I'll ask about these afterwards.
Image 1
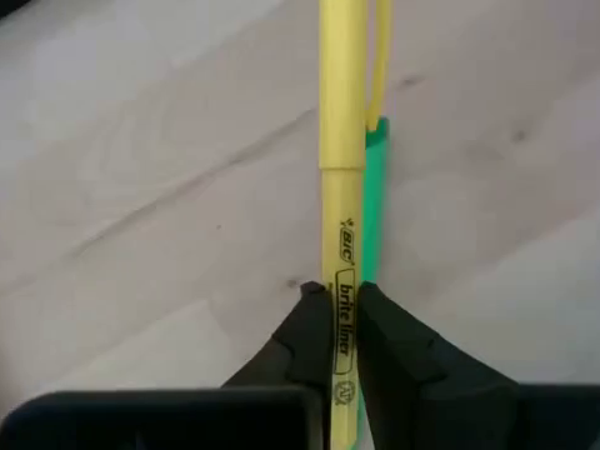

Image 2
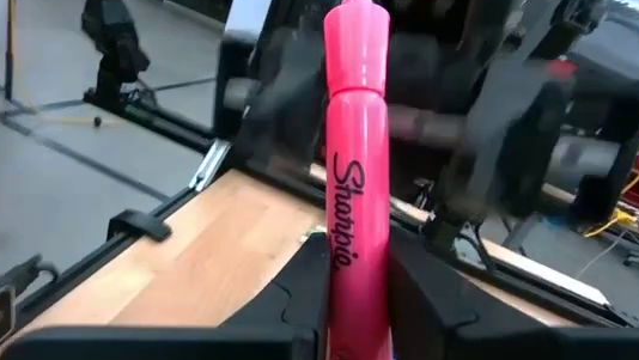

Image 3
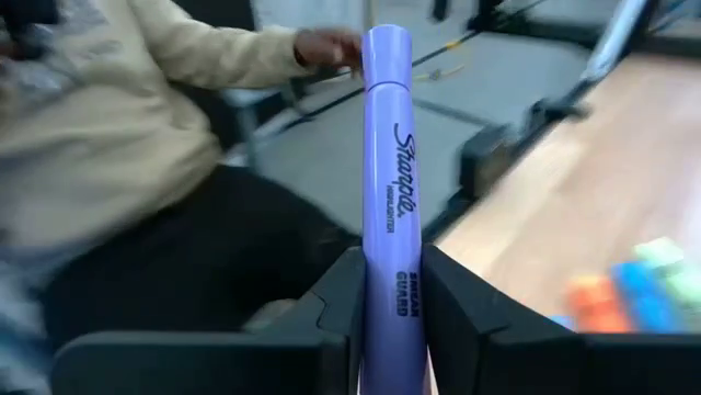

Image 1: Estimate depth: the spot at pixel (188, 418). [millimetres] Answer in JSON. {"answer_mm": 35}
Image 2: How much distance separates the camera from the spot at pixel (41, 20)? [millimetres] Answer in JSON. {"answer_mm": 3473}
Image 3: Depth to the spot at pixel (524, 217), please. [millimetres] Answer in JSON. {"answer_mm": 305}
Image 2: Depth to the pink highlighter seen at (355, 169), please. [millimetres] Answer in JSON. {"answer_mm": 92}
